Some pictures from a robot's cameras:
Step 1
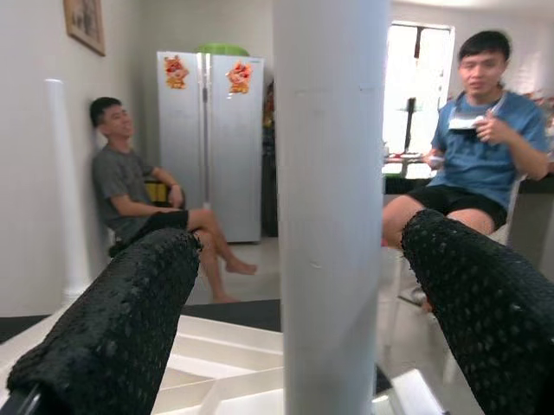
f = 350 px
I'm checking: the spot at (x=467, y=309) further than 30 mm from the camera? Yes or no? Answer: yes
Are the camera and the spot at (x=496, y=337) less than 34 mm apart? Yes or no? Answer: no
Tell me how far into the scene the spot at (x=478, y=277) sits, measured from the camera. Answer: approximately 72 mm
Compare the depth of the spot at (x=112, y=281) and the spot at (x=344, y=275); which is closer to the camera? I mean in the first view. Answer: the spot at (x=112, y=281)
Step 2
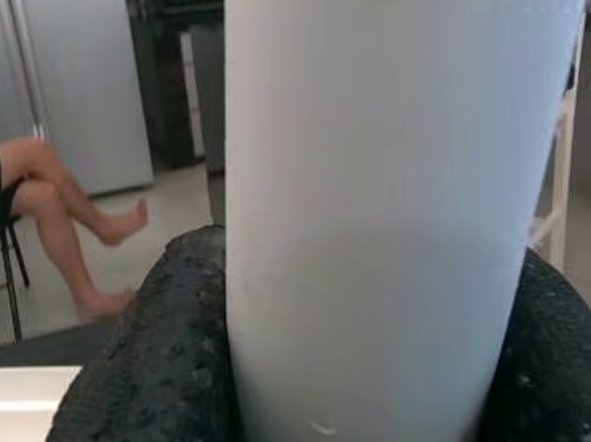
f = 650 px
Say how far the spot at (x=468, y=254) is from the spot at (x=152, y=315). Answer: approximately 32 mm
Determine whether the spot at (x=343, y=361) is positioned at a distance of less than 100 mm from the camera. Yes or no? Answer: yes
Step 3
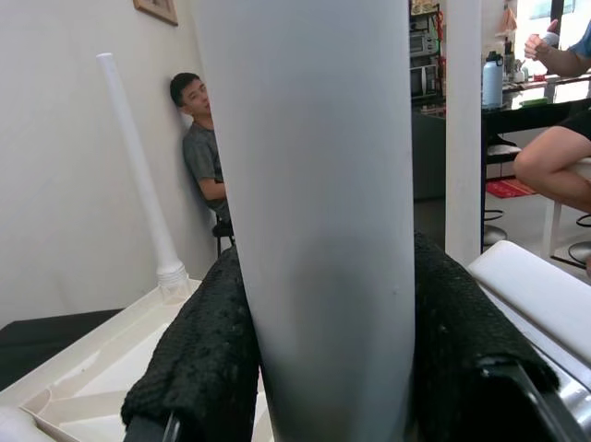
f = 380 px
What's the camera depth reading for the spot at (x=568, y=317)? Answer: approximately 75 mm
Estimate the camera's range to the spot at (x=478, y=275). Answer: approximately 84 mm
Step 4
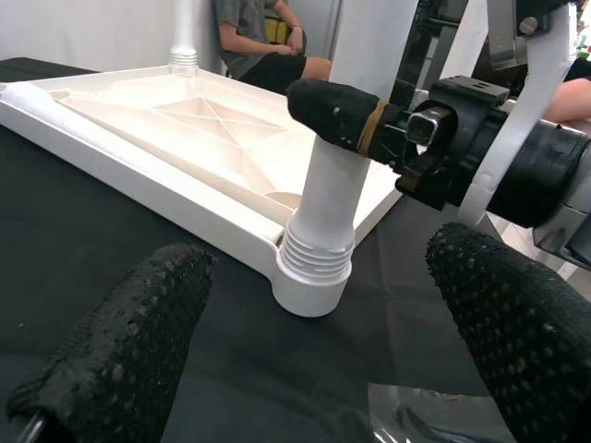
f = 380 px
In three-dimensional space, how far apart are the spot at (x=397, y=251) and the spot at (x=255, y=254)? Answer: approximately 152 mm
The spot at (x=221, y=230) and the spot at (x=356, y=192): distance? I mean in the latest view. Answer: approximately 121 mm
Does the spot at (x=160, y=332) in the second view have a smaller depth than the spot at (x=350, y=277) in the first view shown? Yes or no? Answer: yes
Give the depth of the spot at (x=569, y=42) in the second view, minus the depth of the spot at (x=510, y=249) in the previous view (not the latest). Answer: -29 mm
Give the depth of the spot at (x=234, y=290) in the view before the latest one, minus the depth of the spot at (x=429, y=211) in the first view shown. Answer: -33 mm
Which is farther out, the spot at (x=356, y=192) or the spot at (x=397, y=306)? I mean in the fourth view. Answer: the spot at (x=397, y=306)
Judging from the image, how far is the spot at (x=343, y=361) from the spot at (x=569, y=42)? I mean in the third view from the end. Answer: approximately 35 mm
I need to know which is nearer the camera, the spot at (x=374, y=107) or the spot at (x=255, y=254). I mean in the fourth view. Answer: the spot at (x=374, y=107)
